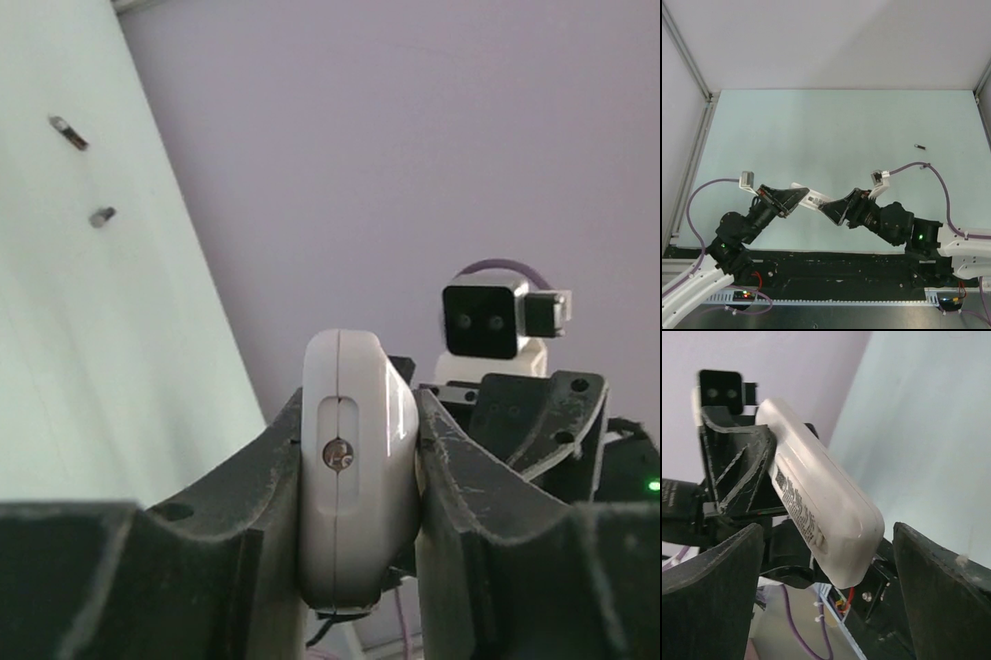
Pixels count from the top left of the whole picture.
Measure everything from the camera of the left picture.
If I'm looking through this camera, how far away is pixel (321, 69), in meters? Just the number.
0.853
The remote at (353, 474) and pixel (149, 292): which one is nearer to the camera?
remote at (353, 474)
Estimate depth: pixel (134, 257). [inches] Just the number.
24.5
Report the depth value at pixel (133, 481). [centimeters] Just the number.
47.9
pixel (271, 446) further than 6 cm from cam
yes
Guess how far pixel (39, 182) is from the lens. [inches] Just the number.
19.9
